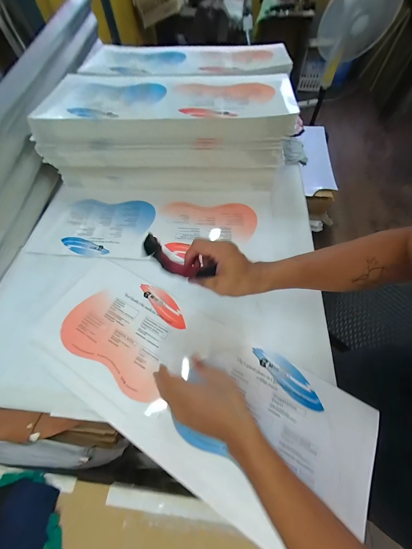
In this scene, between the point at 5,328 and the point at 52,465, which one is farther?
the point at 5,328

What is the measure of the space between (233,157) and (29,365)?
715 mm

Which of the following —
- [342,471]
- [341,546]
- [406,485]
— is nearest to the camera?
[341,546]

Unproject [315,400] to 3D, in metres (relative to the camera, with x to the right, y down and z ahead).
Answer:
(0.207, 0.239, 0.410)

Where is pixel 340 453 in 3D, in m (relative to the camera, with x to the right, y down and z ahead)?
(0.227, 0.303, 0.368)

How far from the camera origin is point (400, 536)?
1.380 feet

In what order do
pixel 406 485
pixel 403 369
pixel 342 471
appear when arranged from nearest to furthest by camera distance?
pixel 342 471, pixel 406 485, pixel 403 369

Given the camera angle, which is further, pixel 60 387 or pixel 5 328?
pixel 5 328

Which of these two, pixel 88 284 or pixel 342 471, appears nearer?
pixel 342 471

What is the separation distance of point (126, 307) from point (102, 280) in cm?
11.0

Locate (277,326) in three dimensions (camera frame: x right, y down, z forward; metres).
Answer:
(0.161, 0.116, 0.488)

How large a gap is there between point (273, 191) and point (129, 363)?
0.614m

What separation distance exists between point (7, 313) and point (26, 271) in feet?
0.392

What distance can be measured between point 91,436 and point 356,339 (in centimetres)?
86.6

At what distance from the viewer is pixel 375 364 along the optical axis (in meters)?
0.753

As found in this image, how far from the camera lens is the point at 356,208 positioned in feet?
5.672

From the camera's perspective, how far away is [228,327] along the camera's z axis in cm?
48.9

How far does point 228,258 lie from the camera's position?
320 millimetres

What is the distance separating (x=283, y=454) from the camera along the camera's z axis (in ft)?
1.241

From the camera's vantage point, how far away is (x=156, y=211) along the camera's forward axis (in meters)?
0.673

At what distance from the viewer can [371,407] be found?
401 millimetres

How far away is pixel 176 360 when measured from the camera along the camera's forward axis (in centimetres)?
46.2

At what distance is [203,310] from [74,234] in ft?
1.491
